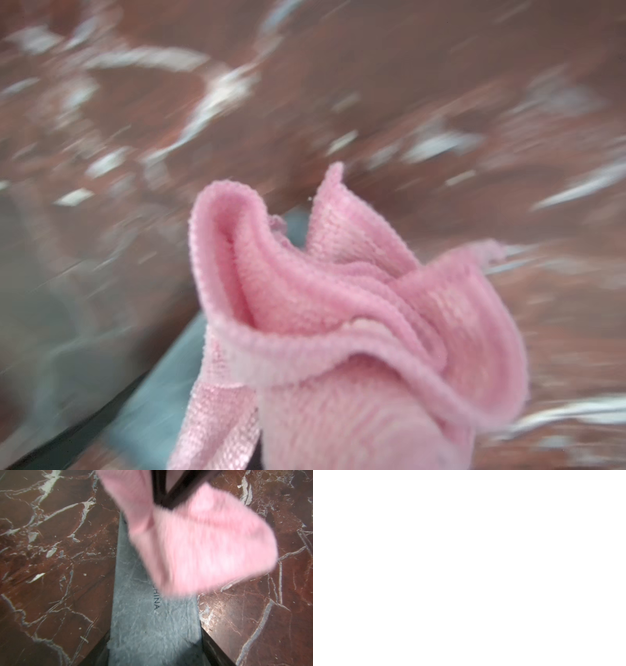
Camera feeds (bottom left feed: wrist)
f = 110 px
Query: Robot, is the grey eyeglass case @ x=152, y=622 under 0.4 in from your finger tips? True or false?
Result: false
